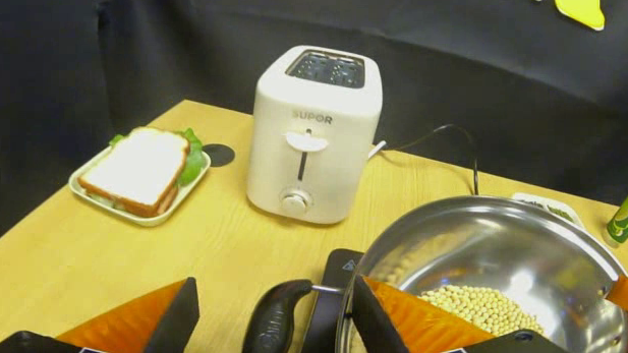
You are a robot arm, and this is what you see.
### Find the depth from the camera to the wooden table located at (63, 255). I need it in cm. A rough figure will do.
22 cm.

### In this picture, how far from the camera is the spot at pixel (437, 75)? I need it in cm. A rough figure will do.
53 cm.

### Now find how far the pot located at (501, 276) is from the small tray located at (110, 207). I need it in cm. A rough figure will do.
36 cm.

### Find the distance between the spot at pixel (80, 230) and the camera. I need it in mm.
245 mm.

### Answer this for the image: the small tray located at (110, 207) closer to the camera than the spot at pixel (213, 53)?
Yes.

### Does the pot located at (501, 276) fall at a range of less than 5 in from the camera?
No.

